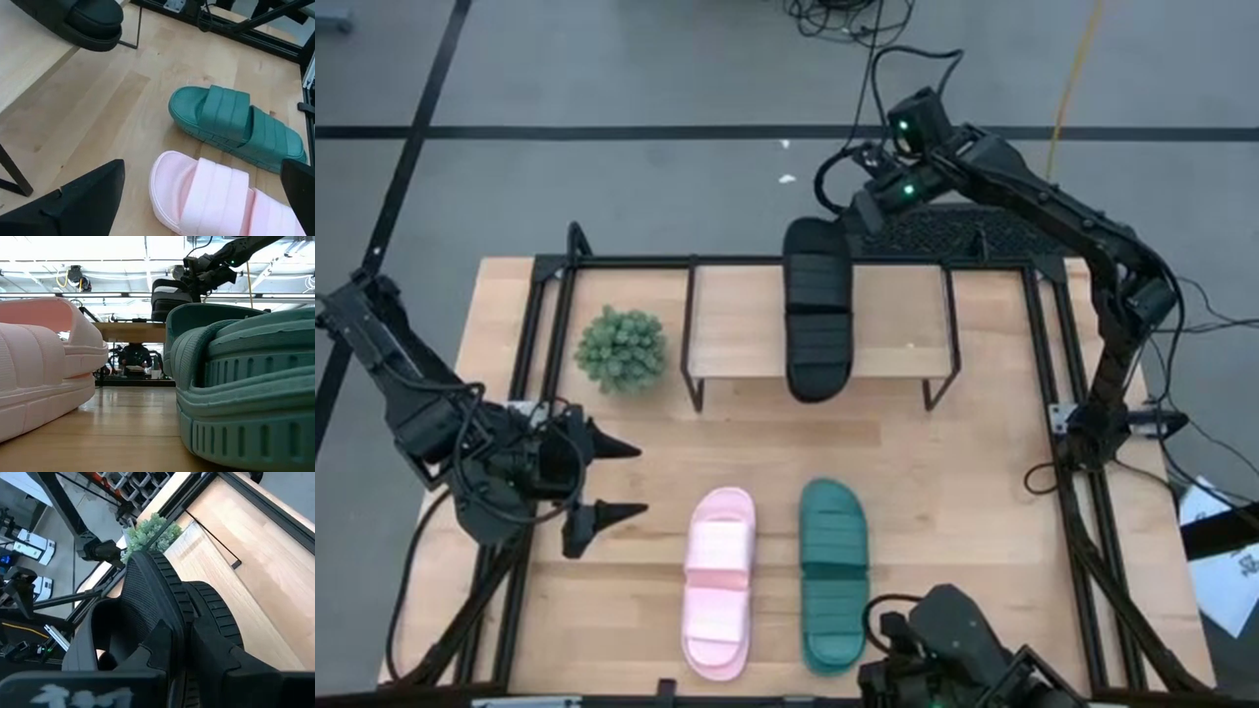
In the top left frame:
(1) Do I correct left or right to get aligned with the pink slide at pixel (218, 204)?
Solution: right
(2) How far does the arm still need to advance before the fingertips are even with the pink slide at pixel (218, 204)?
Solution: approx. 13.3 cm
